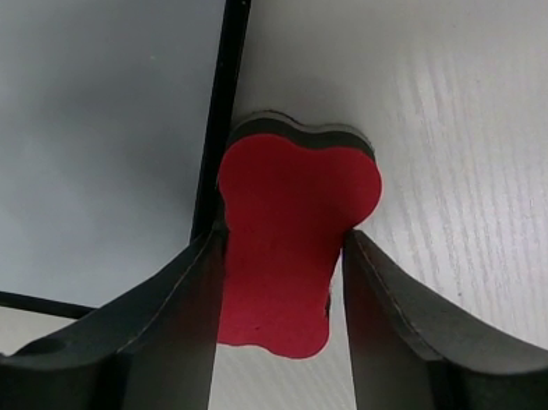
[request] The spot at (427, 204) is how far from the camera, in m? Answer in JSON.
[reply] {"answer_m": 0.153}
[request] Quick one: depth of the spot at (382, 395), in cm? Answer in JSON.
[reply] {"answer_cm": 8.9}
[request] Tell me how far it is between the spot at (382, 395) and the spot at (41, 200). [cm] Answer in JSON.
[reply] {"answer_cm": 11.5}
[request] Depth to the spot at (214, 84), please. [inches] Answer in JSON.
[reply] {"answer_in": 5.4}
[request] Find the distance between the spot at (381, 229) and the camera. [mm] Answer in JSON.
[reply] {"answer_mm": 158}
